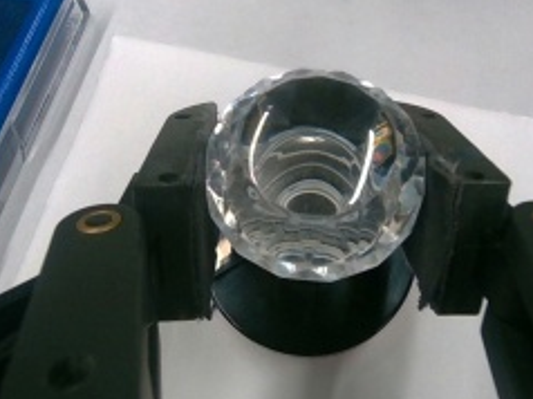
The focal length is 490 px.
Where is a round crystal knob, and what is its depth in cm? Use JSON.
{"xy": [312, 149], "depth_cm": 9.5}
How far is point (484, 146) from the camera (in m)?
0.144
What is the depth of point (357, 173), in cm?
9.1
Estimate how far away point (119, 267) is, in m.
0.067
